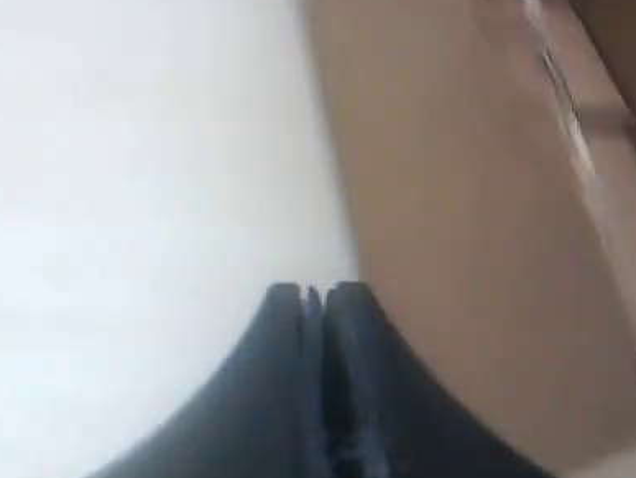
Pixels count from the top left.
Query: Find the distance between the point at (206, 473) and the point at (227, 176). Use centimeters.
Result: 41.3 cm
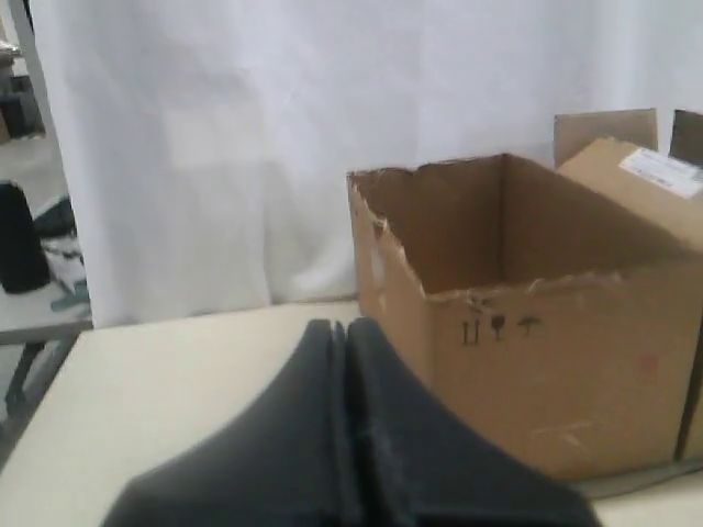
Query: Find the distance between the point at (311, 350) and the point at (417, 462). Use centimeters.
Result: 3.8 cm
